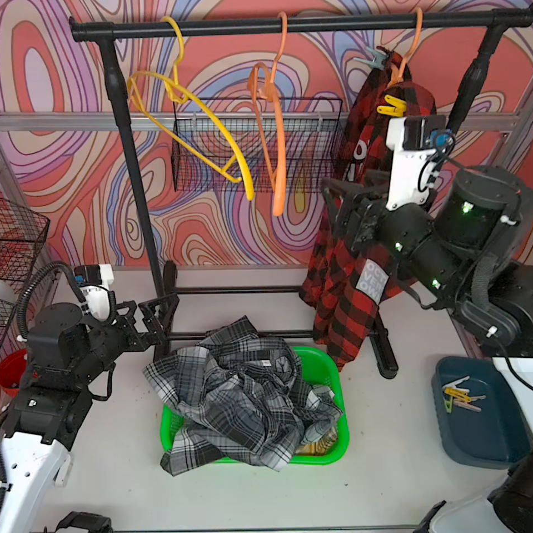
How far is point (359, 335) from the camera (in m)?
0.794
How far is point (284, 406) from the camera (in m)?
0.811
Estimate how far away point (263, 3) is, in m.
0.770
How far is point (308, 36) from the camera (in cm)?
81.7
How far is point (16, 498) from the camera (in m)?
0.429
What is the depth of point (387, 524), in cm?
80.0
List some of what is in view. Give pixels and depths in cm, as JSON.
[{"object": "yellow plaid long-sleeve shirt", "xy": [313, 448], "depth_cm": 83.8}, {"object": "grey plaid long-sleeve shirt", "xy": [240, 395], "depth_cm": 76.9}, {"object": "black clothes rack", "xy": [104, 31], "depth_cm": 57.8}, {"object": "green plastic basket", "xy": [320, 367], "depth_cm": 92.2}]
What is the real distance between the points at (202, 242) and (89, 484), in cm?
69.9
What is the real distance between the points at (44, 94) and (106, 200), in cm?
28.5
